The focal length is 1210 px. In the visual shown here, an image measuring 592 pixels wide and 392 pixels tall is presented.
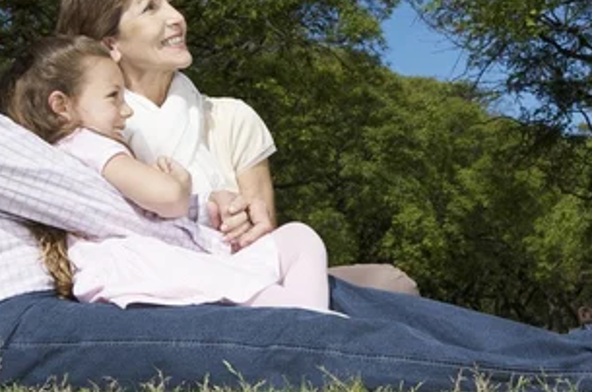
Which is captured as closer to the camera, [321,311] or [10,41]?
[321,311]

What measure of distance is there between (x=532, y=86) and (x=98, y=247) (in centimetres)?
1479

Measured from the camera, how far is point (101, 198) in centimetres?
408

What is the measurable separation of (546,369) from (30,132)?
188cm

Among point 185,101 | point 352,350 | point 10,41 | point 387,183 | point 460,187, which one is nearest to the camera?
point 352,350

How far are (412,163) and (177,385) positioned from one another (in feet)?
97.8

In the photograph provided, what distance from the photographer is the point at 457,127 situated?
3873 cm

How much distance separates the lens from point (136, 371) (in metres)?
3.89

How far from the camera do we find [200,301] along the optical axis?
413 centimetres

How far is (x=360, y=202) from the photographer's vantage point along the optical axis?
110ft

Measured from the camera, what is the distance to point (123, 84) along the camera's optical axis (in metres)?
4.52

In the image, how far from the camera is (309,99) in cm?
2192

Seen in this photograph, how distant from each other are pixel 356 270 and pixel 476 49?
11390 millimetres

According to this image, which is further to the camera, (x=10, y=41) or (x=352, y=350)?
(x=10, y=41)

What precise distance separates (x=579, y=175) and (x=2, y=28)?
1082cm

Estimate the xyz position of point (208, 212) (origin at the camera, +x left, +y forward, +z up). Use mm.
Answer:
(335, 4686, -63)

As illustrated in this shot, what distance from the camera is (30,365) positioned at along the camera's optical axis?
397 centimetres

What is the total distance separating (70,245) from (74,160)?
0.31 metres

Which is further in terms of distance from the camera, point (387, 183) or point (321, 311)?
point (387, 183)

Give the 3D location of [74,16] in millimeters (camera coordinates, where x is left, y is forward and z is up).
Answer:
(881, 4871, 717)

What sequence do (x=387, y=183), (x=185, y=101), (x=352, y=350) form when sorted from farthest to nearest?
(x=387, y=183) > (x=185, y=101) > (x=352, y=350)

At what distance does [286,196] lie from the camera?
2739 cm

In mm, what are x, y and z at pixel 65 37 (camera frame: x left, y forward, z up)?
(854, 4528, 587)
